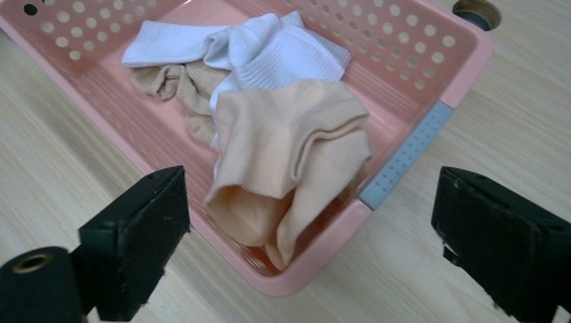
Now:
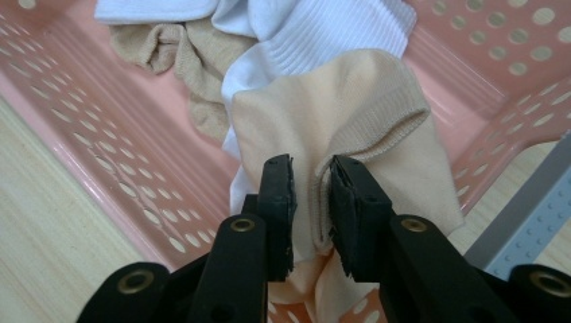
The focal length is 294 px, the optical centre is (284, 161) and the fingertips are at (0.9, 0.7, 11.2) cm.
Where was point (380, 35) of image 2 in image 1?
[322, 67]
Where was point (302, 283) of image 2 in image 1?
[258, 225]
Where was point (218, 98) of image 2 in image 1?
[208, 112]
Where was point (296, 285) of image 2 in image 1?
[251, 226]
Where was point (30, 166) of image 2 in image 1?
[63, 169]
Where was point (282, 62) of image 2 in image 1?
[250, 80]
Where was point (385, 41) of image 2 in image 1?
[326, 70]
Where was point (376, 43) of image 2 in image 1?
[319, 72]
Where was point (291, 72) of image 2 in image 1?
[257, 86]
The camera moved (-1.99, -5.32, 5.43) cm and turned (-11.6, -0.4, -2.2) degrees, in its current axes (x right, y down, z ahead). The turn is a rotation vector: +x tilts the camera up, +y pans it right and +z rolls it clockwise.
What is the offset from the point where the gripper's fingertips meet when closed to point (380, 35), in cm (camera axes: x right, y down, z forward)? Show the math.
In image 1: (322, 67)
Lens distortion: small
With the camera's turn undone = (322, 67) rotated by (11.6, 0.4, 2.2) degrees = (333, -3)
Shift in x = 333 − 380 = -47 px
Pixels from centre = 333 − 284 = 49 px
Depth = (focal length × move right − pixels from centre × move ahead) ÷ shift = (294 × (-1.99) − 49 × 5.43) ÷ (-47) = (-585.06 − 266.07) ÷ (-47) = -851.13 ÷ (-47) = 18.1 cm
Right of the camera = (x − centre x) × depth ÷ focal length = (380 − 284) × 18.1 ÷ 294 = 5.9 cm
Down from the camera = (y − centre y) × depth ÷ focal length = (35 − 161) × 18.1 ÷ 294 = -7.8 cm
Offset = (right, down, depth) − fingertips = (5.9, -7.8, 18.1) − (0.9, 0.7, 11.2) = (5.0, -8.5, 6.9) cm
Between the fingers? no
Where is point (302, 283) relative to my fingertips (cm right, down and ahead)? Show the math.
In image 1: (258, 225)
Lens distortion: small
With the camera's turn undone = (258, 225) rotated by (11.6, 0.4, 2.2) degrees = (259, 164)
Shift in y = 164 − 283 = -119 px
Pixels from centre = 164 − 161 = 3 px
Depth = (focal length × move down − pixels from centre × move ahead) ÷ shift = (294 × (-5.32) − 3 × 5.43) ÷ (-119) = (-1564.08 − 16.29) ÷ (-119) = -1580.37 ÷ (-119) = 13.3 cm
Right of the camera = (x − centre x) × depth ÷ focal length = (302 − 284) × 13.3 ÷ 294 = 0.8 cm
Down from the camera = (y − centre y) × depth ÷ focal length = (283 − 161) × 13.3 ÷ 294 = 5.5 cm
Offset = (right, down, depth) − fingertips = (0.8, 5.5, 13.3) − (0.9, 0.7, 11.2) = (-0.1, 4.8, 2.1) cm
Between the fingers? no
